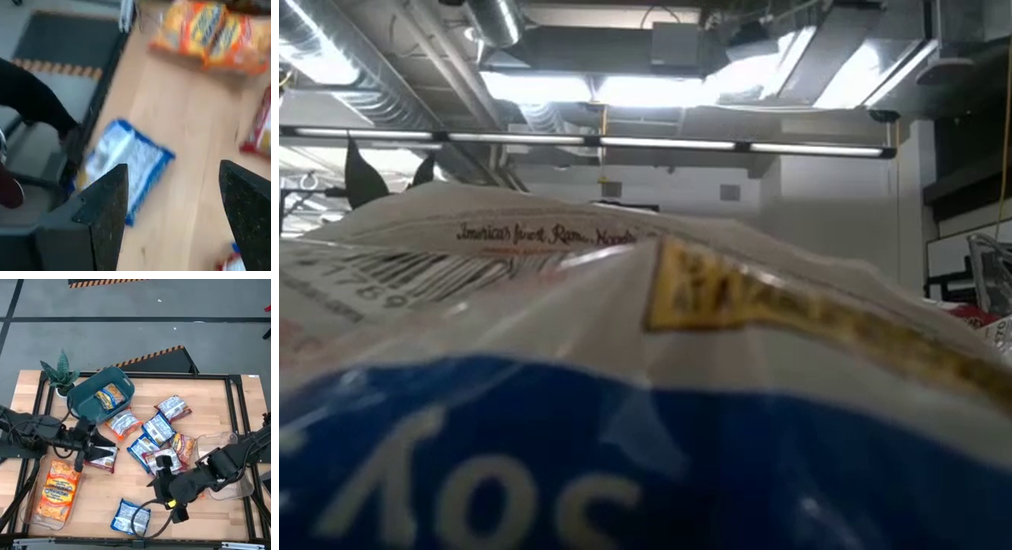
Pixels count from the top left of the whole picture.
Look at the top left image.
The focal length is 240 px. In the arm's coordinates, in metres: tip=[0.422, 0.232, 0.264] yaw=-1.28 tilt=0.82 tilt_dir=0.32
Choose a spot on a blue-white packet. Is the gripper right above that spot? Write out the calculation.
Blue-white packet: pixel (140, 163)
Spot straight below the gripper: (162, 229)
Error right in the image ≈ -0.030 m
Error up in the image ≈ 0.084 m
Image right, in the arm's axes = (cos(yaw), sin(yaw)) = (cos(-1.28), sin(-1.28)) = (0.287, -0.958)
Image up, in the arm's axes = (-sin(yaw), cos(yaw)) = (0.958, 0.287)
Move = error right × image right + error up × image up = -0.030 × (0.287, -0.958) + 0.084 × (0.958, 0.287) = (0.072, 0.053) m
Goal = tip + move = (0.422, 0.232) + (0.072, 0.053) = (0.494, 0.285) m
Length of the move = √(0.072² + 0.053²) = 0.089 m
Lined up (within 0.02 m)? 0.089 ≥ 0.02, so no
